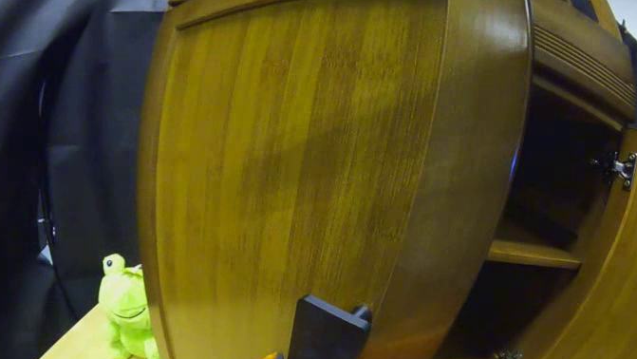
Prompt: Depth of the surface at x=542, y=159 from the viewer (m)? Tell me briefly.
Response: Around 0.410 m.

Prompt: Depth of the surface at x=71, y=356 from the viewer (m)? Tell me briefly.
Response: Around 0.317 m.

Prompt: Depth of the surface at x=550, y=93 from the viewer (m)? Tell me briefly.
Response: Around 0.236 m.

Prompt: Depth of the surface at x=119, y=227 from the viewer (m)? Tell me briefly.
Response: Around 0.549 m.

Prompt: Depth of the surface at x=109, y=73 from the viewer (m)? Tell me briefly.
Response: Around 0.494 m.

Prompt: Depth of the surface at x=114, y=323 from the viewer (m)? Tell me briefly.
Response: Around 0.353 m.

Prompt: Guess how far the surface at x=118, y=141 is from the lens. (in m) Tell me briefly.
Response: About 0.528 m.

